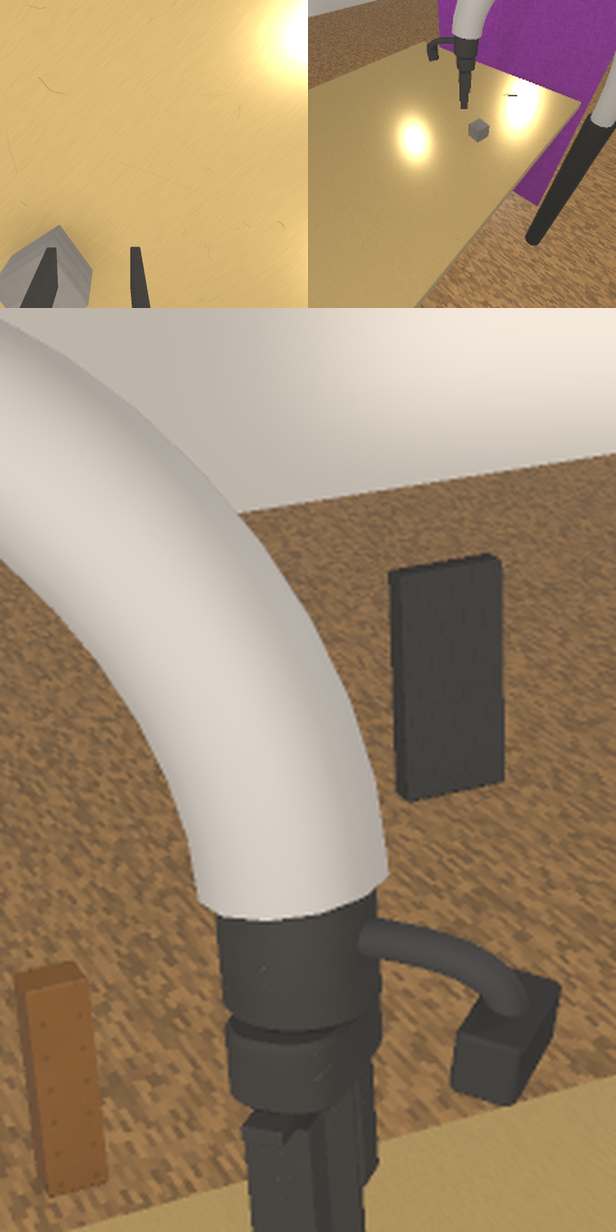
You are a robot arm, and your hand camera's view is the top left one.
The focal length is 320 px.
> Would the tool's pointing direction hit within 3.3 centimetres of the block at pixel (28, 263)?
nope
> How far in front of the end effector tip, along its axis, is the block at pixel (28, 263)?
About 1.8 inches along the axis.
